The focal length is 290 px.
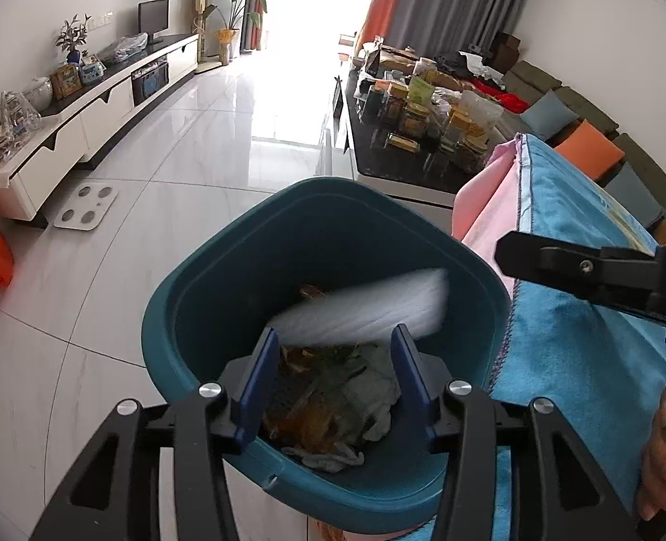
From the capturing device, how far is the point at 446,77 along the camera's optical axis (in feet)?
5.278

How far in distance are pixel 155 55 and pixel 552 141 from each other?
256.7 centimetres

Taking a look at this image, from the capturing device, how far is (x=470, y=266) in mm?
178

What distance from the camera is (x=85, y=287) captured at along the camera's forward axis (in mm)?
692

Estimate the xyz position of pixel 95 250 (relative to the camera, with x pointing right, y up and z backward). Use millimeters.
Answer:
(-833, 60, -780)

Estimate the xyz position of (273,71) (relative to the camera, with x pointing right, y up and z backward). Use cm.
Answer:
(-52.1, 171.2, -208.1)

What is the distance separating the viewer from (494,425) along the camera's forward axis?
5.7cm

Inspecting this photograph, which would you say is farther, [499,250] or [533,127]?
[533,127]

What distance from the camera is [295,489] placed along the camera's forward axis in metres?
0.089

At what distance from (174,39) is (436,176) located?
210.7 centimetres

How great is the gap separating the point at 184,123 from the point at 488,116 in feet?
4.949

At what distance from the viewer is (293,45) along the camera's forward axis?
2635mm

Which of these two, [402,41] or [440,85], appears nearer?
[440,85]

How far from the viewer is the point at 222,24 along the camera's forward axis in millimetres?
1782

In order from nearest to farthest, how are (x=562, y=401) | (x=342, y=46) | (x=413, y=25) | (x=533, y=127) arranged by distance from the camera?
(x=562, y=401) < (x=533, y=127) < (x=413, y=25) < (x=342, y=46)

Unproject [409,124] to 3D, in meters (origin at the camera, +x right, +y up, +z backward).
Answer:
(0.237, 0.453, -0.809)

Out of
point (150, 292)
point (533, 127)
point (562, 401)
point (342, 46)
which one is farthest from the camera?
point (342, 46)

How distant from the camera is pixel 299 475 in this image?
95mm

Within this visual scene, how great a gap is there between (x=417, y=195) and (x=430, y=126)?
284 millimetres

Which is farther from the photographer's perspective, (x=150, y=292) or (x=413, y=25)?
(x=413, y=25)

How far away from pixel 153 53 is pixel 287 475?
2037 millimetres

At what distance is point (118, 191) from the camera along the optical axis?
0.960 m

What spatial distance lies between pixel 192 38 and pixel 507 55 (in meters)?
2.893
